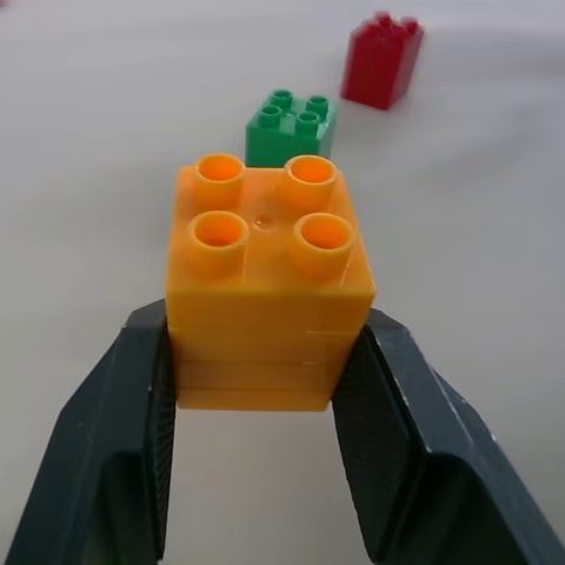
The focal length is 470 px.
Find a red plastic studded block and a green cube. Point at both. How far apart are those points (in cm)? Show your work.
Red plastic studded block: at (384, 47), depth ≈ 25.4 cm
Green cube: at (292, 126), depth ≈ 20.5 cm
Difference across the image ≈ 8.5 cm
Depth difference = 25.4 - 20.5 = 4.9 cm
Distance = √(difference across the image² + depth difference²) = √(8.5² + 4.9²) = 9.8 cm
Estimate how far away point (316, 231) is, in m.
0.077
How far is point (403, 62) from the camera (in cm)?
25.7
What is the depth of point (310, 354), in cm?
8.2
